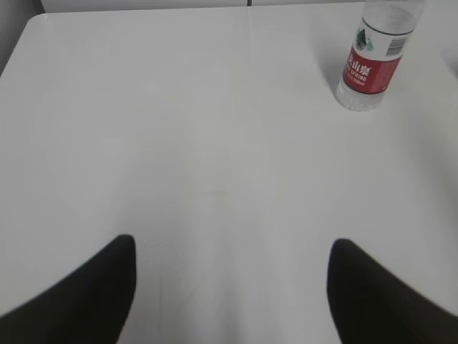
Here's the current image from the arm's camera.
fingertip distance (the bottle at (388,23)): 34.9cm
